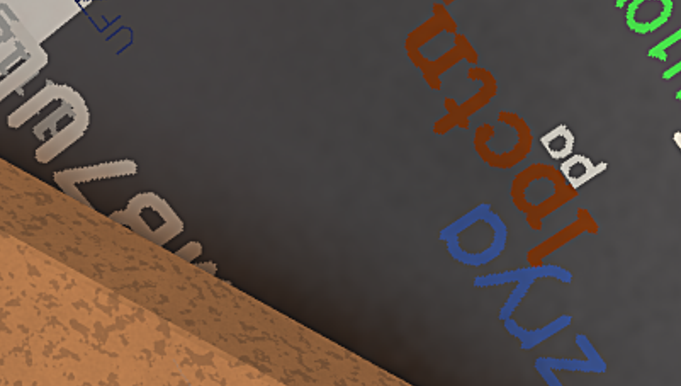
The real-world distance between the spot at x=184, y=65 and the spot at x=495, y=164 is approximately 5.8 cm.
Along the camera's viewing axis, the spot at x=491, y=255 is 17.7 cm out.
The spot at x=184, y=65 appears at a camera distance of 18.0 cm.
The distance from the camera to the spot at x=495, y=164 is 17.3 cm.
